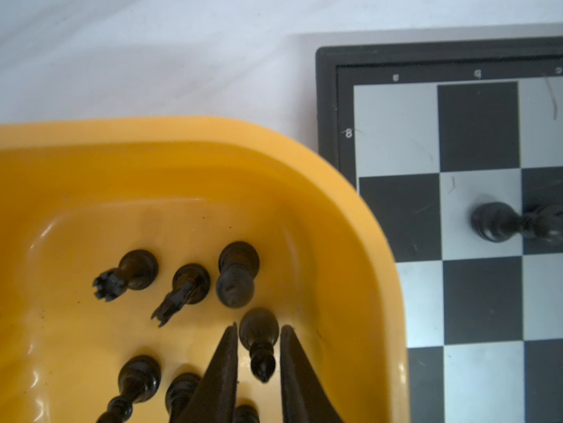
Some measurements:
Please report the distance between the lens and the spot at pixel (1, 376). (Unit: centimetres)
9.6 centimetres
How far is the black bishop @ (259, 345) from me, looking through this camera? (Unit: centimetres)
10.0 centimetres
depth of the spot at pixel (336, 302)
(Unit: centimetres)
8.9 centimetres
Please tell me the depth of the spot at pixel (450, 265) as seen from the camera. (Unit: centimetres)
11.1 centimetres
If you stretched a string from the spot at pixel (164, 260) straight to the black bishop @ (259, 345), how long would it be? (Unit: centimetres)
5.8 centimetres
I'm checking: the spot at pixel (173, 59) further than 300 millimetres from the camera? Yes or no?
No
